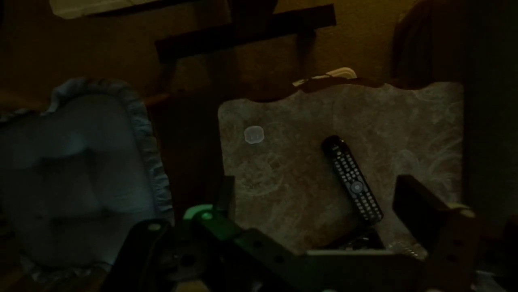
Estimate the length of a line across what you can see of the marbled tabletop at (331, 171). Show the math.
Actual size ≈ 52.5 cm
Opposite edges: (225, 174), (461, 169)
Size in the image = √((461 - 225)² + (174 - 169)²) = 236 px
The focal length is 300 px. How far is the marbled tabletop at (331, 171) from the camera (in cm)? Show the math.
Depth = focal length · actual size / size in the image = 300 · 52.5 / 236 = 66.7 cm
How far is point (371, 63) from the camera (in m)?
1.199
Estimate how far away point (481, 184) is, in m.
0.639
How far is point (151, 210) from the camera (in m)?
0.757
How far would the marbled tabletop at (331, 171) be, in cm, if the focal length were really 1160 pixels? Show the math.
Depth = focal length · actual size / size in the image = 1160 · 52.5 / 236 = 258.1 cm
